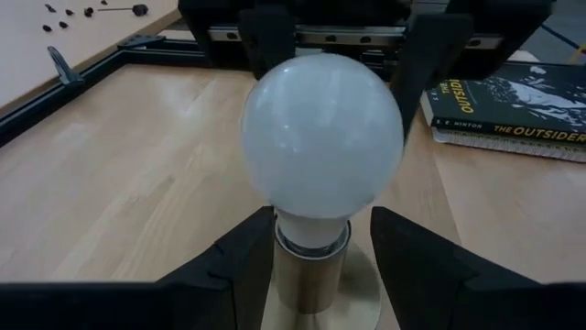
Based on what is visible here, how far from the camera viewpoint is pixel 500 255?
0.230 meters

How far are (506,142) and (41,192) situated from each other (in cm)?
47.8

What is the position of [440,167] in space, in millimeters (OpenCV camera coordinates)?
(152, 0, 307)

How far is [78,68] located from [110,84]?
0.288 ft

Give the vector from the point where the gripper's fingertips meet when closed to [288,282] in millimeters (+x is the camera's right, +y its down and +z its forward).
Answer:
(-14, 44, 53)

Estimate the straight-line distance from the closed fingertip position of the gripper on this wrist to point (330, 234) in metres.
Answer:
0.018

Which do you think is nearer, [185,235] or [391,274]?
[391,274]

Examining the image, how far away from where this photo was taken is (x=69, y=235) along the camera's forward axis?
23.9 centimetres

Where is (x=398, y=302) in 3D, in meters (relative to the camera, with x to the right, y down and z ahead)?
(0.030, 0.039, 0.084)

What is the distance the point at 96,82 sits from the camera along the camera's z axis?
444 millimetres

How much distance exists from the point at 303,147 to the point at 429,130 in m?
0.321

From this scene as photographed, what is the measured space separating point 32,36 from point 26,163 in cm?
46.2

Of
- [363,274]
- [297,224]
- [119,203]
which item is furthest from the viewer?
[119,203]

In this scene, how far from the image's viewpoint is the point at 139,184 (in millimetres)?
284

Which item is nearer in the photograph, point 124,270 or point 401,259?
point 401,259

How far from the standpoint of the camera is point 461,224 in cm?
25.2

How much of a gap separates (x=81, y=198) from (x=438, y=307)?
1.006ft

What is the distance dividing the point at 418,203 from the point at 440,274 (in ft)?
0.724

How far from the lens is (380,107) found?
9.0cm

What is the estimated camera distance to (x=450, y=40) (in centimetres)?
12.9

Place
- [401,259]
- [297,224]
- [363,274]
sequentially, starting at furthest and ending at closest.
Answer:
[363,274] > [297,224] > [401,259]

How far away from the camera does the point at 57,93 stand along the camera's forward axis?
0.385 m

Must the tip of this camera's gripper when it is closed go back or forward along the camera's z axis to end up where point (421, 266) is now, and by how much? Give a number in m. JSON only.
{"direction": "back", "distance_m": 0.038}

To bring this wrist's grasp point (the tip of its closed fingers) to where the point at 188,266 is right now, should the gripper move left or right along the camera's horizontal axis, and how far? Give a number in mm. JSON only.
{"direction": "left", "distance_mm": 33}

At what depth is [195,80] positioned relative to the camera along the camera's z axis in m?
0.456

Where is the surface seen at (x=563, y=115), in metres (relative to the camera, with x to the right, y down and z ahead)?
(0.306, -0.059, 0.335)

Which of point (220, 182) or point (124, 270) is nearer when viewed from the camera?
point (124, 270)
